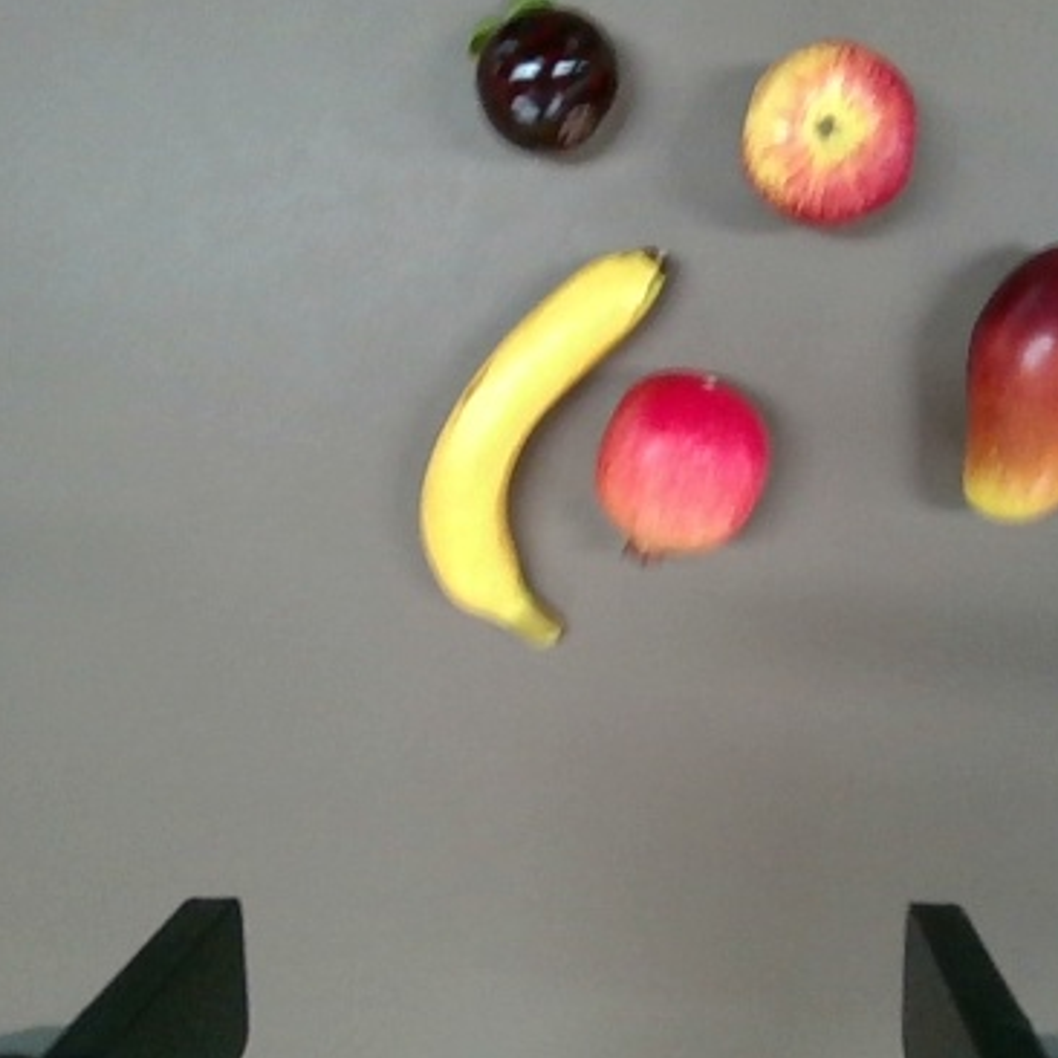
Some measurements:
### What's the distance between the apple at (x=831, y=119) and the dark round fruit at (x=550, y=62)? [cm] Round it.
About 12 cm, straight-line.

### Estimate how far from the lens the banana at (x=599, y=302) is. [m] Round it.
Approximately 0.49 m.

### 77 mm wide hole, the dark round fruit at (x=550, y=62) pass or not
yes

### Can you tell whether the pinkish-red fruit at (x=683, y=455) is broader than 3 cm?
yes

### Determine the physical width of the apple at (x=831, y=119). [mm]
It's about 68 mm across.

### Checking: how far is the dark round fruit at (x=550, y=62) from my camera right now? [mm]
Somewhere near 456 mm.

